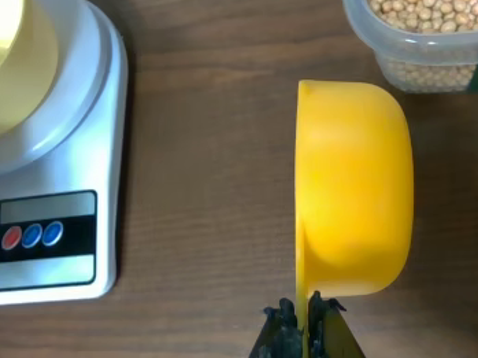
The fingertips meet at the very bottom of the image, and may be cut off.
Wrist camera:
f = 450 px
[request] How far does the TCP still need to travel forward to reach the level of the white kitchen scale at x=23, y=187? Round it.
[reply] 0.18 m
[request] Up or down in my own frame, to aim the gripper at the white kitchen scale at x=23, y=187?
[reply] down
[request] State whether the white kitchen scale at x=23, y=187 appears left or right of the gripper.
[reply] left
